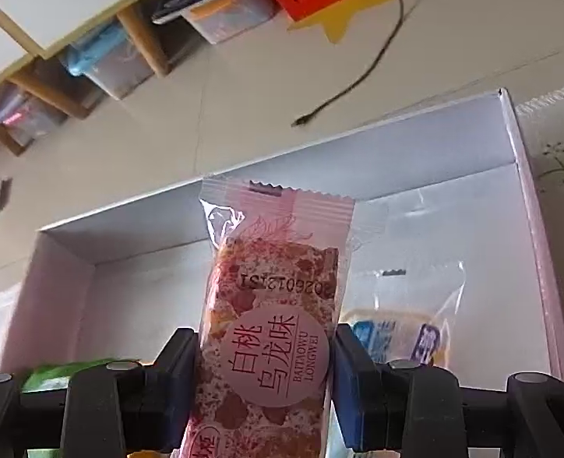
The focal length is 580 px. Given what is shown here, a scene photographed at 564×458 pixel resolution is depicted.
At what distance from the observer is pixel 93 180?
1.033m

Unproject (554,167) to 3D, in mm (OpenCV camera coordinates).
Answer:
(113, -25, 221)

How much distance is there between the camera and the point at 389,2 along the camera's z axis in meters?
0.844

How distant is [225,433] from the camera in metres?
0.117

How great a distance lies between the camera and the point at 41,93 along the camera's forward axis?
1094mm

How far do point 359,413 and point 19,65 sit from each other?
43.25 inches

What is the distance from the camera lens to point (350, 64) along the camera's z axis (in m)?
0.823

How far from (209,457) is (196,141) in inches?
33.23

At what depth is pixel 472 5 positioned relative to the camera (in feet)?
2.469

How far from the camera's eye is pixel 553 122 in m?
0.232

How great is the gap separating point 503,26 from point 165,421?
2.473ft

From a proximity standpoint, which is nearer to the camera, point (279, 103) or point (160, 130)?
point (279, 103)

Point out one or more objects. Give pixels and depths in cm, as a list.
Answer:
- pink peach-oolong snack pack (269, 341): 12.5 cm
- box (538, 224): 16.8 cm

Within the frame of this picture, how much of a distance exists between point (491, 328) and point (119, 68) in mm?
1015

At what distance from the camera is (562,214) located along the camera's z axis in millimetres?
209

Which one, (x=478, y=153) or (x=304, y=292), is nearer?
(x=304, y=292)

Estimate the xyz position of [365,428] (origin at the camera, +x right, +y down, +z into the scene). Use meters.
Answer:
(0.014, 0.034, 0.093)

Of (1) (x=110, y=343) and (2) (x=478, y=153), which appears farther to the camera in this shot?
(1) (x=110, y=343)
